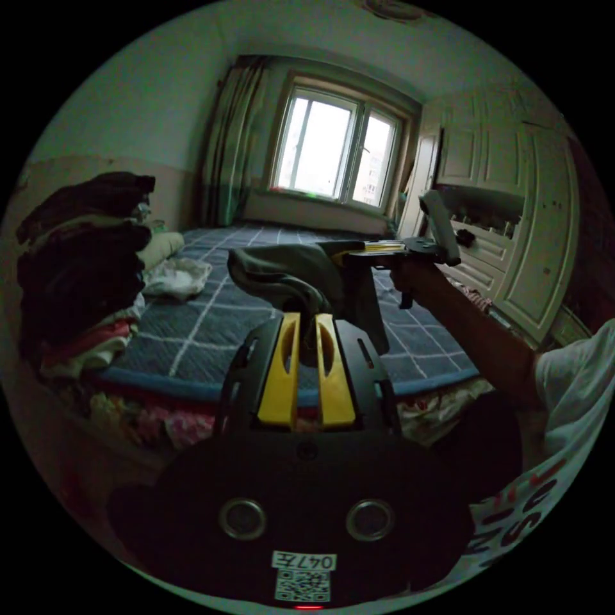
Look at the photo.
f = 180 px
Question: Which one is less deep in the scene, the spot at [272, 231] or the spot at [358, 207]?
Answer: The spot at [272, 231]

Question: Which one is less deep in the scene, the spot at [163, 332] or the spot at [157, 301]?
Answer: The spot at [163, 332]

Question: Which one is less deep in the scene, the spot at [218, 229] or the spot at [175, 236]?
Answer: The spot at [175, 236]

